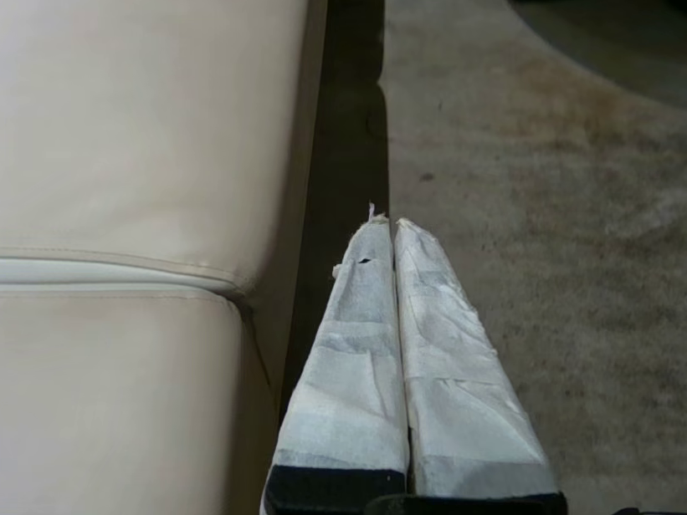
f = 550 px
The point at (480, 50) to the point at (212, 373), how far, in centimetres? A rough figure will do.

Approximately 108 centimetres.

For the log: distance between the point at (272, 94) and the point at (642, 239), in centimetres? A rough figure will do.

Approximately 72 centimetres.

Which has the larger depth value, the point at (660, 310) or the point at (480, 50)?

The point at (480, 50).

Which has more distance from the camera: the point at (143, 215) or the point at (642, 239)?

The point at (642, 239).

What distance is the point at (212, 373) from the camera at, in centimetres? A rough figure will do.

Approximately 32 centimetres.

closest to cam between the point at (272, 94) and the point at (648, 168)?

The point at (272, 94).

